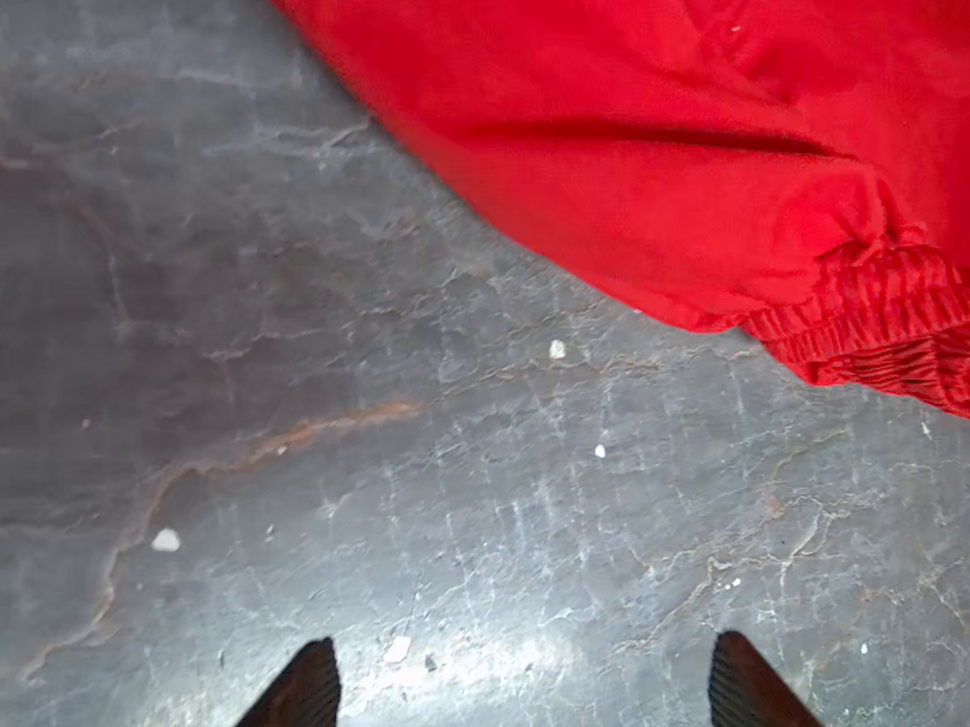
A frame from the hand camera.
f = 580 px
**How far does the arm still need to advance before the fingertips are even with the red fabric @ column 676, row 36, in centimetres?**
18.9

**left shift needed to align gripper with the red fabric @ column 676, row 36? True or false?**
false

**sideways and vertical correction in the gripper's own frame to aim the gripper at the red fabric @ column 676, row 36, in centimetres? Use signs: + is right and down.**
(6.2, -8.5)

